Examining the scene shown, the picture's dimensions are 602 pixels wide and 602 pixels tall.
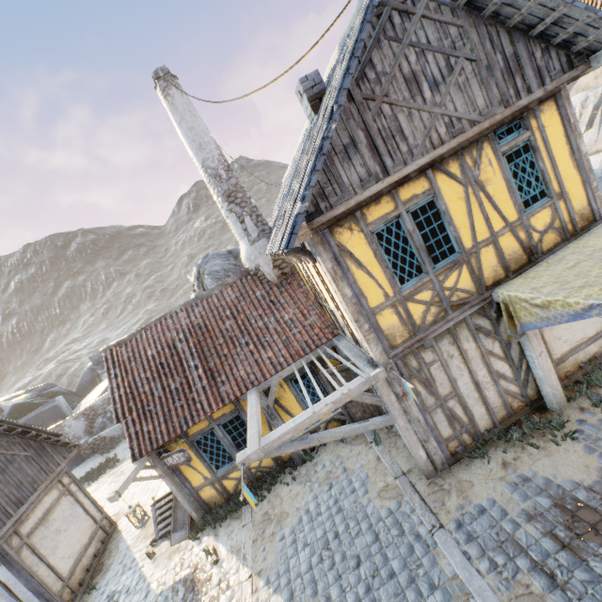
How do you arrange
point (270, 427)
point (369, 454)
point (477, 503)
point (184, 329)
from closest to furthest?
point (477, 503) < point (369, 454) < point (270, 427) < point (184, 329)

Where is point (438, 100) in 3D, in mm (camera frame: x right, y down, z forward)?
(2387, -3479, 5215)

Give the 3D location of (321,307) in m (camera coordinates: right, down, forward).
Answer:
(0.61, 0.18, 9.02)

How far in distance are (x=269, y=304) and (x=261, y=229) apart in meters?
2.48

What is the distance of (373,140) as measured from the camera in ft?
16.8

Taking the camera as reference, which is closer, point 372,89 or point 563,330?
point 372,89

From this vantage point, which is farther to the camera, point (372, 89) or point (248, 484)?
point (248, 484)

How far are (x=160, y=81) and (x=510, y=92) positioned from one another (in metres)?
9.29

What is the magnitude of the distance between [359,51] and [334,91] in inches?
23.2

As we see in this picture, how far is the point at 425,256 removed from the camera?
5793 mm

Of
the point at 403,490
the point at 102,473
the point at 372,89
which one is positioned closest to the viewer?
the point at 372,89

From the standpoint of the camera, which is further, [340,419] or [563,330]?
[340,419]

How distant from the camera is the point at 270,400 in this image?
8633 mm

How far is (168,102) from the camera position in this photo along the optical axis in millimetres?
9141

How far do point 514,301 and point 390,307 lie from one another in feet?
7.30

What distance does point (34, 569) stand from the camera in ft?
27.1

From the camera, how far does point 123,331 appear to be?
180 feet

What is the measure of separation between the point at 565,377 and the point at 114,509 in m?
16.4

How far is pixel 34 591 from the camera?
26.7 feet

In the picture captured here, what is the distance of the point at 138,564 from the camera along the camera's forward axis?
349 inches

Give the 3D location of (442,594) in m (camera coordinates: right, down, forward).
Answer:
(2.25, 4.65, 4.78)

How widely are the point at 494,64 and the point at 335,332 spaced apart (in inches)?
255

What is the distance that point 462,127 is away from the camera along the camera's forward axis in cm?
530
